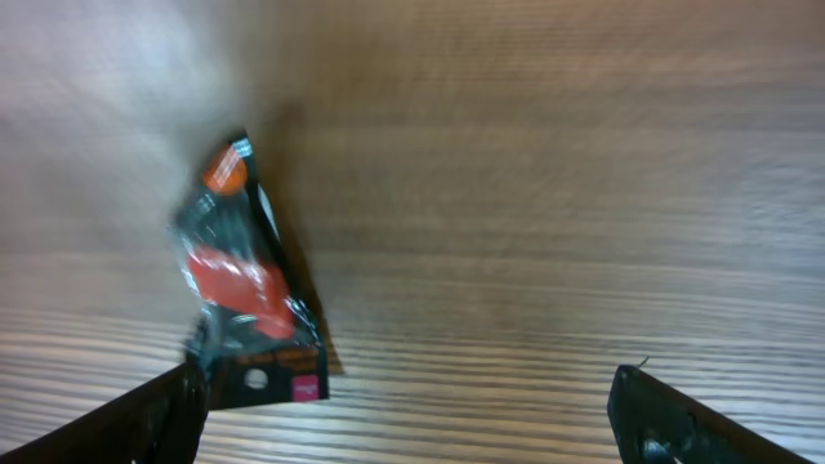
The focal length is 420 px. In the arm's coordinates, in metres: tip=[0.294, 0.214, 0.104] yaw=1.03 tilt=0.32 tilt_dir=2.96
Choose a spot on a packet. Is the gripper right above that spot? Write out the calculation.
Packet: at (255, 349)
Where the gripper would land: (437, 270)
Gap right in the image ≈ -0.093 m
Gap up in the image ≈ -0.043 m
Image right, in the arm's axes = (cos(yaw), sin(yaw)) = (cos(1.03), sin(1.03)) = (0.515, 0.857)
Image up, in the arm's axes = (-sin(yaw), cos(yaw)) = (-0.857, 0.515)
Move = gap right × image right + gap up × image up = -0.093 × (0.515, 0.857) + (-0.043) × (-0.857, 0.515) = (-0.011, -0.102) m
Target = tip + move = (0.294, 0.214) + (-0.011, -0.102) = (0.283, 0.112) m
Length of the move = √((-0.011)² + (-0.102)²) = 0.103 m
Lined up (within 0.02 m)? 0.103 ≥ 0.02, so no
